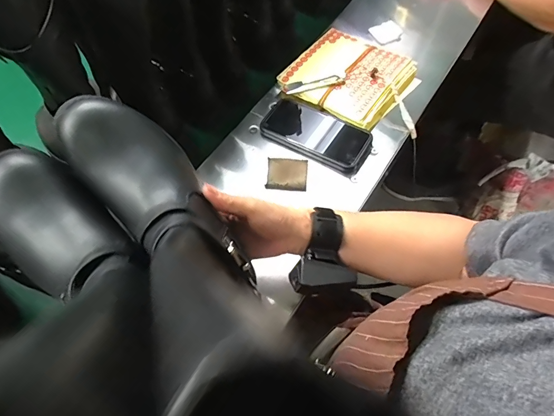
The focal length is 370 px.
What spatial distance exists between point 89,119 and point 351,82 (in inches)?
16.71

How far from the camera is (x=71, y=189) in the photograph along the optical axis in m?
0.316

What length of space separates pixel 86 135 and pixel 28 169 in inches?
2.16

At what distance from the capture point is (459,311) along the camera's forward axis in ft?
0.799

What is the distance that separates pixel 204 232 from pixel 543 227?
0.271 metres

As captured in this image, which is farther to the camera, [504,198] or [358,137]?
[504,198]

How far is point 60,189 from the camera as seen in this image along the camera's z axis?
0.310m

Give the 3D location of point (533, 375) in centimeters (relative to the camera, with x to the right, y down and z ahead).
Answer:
(13.3, 8.7, 19.2)

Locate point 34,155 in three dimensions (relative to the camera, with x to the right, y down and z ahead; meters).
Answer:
(-0.206, -0.045, 0.309)

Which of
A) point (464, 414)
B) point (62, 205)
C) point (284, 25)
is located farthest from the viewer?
point (284, 25)

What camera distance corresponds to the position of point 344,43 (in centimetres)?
65.2

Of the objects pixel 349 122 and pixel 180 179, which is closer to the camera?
pixel 180 179

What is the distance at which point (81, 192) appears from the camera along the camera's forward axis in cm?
32.1

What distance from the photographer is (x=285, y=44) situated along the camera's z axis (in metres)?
0.706

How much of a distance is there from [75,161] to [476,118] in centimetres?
114.0

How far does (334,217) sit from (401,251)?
8.3 cm

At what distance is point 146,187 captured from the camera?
0.313 meters

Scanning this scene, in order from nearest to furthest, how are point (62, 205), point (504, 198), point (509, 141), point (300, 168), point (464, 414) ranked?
point (464, 414)
point (62, 205)
point (300, 168)
point (504, 198)
point (509, 141)

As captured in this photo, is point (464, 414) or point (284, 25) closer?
point (464, 414)

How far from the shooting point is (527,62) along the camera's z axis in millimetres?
946

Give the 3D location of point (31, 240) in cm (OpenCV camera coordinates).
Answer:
(-20.1, 2.6, 29.7)

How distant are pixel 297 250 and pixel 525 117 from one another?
80.4cm

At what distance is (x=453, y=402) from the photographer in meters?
0.211
